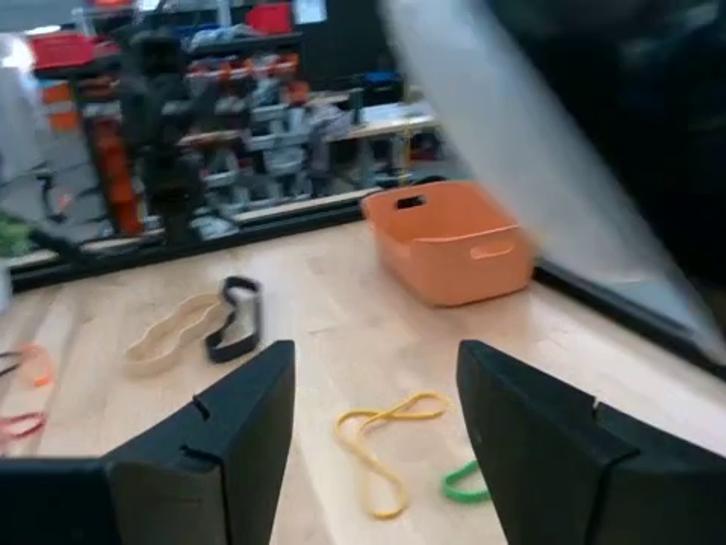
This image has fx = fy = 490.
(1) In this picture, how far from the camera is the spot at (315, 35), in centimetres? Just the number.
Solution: 296.0
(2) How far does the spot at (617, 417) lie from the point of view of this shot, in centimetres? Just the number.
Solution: 7.2
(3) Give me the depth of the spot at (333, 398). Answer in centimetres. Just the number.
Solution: 37.9
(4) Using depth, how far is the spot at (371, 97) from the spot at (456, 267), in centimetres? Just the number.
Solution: 273.2
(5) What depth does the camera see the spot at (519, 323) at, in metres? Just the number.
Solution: 0.460
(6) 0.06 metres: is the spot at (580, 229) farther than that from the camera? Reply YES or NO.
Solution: YES
